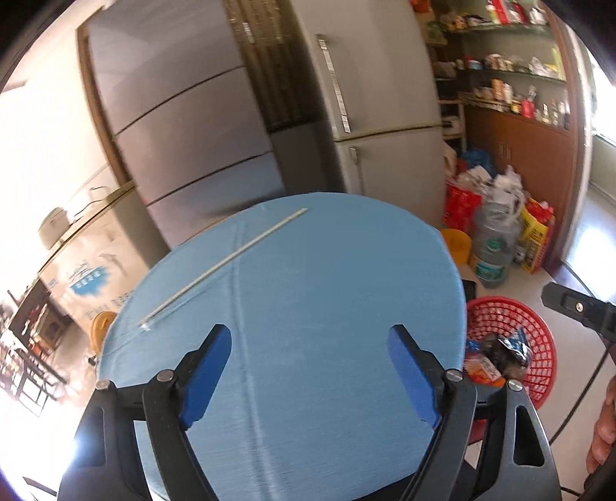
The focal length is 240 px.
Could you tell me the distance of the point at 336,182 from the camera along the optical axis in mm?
1145

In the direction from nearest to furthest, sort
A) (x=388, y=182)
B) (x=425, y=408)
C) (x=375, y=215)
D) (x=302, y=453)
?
(x=425, y=408), (x=302, y=453), (x=375, y=215), (x=388, y=182)

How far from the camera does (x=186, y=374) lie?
0.250 ft

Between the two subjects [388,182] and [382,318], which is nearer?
[382,318]

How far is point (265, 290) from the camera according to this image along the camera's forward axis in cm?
46.1

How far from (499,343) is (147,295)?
2.816ft

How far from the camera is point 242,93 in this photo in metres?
0.629

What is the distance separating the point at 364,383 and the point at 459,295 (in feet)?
0.677

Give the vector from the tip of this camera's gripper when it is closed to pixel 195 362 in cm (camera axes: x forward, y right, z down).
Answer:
(-4.6, -4.6, 0.6)

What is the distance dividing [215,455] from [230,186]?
0.837 m

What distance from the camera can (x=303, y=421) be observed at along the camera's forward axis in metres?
0.250

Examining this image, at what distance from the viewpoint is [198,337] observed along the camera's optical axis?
1.329ft

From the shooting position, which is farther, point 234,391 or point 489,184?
point 489,184

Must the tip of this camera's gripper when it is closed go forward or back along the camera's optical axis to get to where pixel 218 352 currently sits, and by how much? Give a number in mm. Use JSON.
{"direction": "back", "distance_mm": 28}

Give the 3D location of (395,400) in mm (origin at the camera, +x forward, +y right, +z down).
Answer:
(241, 106, 165)

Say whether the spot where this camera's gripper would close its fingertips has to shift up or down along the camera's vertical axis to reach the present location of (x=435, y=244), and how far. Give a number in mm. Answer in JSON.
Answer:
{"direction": "up", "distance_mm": 77}

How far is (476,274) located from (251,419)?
115.6cm

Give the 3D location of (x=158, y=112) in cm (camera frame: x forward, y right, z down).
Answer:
(59.2, -54.0, -54.8)

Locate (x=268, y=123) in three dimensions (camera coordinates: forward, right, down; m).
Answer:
(1.323, -0.257, -0.912)

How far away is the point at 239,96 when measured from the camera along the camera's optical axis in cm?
63.5

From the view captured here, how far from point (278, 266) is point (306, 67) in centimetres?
91.0

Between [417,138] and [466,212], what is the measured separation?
0.433 m

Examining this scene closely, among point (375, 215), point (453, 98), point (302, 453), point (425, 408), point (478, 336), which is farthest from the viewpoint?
point (453, 98)

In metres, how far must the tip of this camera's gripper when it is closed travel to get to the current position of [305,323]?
0.250

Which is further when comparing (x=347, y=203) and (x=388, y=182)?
(x=388, y=182)

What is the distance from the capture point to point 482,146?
1.076 meters

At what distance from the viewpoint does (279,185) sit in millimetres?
862
